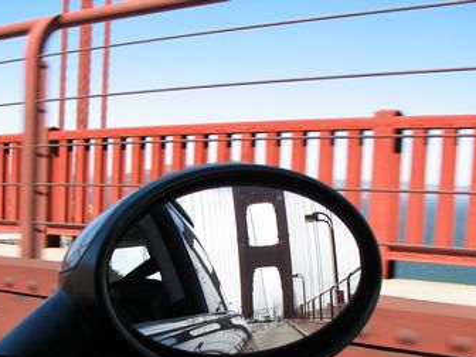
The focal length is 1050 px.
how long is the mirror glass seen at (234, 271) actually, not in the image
16 cm.

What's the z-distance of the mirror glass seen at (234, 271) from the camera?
68 cm.

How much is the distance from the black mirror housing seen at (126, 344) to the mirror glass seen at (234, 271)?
9 cm.

